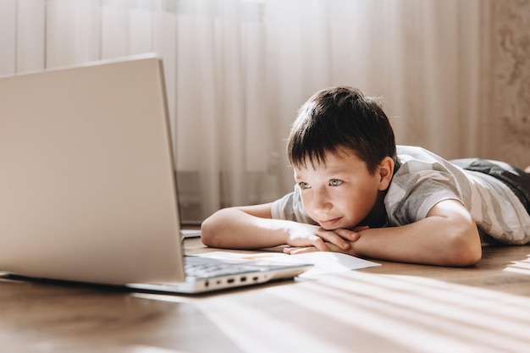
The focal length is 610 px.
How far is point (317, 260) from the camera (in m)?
1.038
